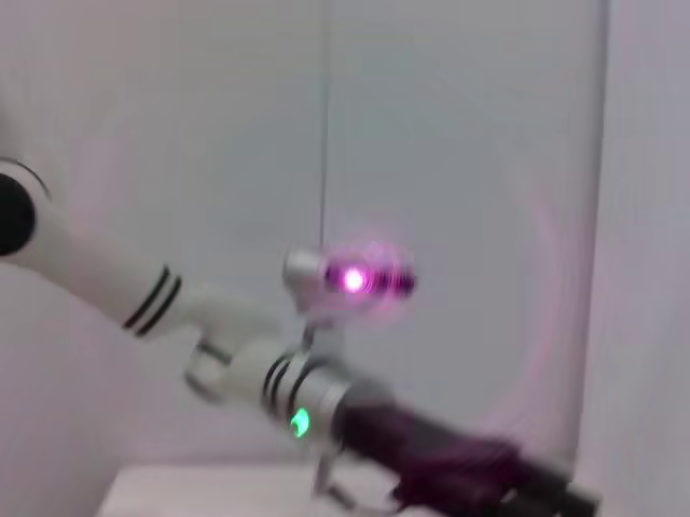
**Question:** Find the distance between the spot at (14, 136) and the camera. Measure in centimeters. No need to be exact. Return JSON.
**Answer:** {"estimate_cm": 69}

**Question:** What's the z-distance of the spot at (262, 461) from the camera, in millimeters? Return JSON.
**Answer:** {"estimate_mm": 803}

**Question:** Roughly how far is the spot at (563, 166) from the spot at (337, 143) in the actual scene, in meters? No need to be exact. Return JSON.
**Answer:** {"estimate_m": 0.29}

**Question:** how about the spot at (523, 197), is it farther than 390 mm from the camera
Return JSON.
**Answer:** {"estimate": true}

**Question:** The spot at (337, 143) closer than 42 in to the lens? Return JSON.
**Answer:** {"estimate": true}

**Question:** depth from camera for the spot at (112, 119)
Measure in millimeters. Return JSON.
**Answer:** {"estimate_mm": 709}

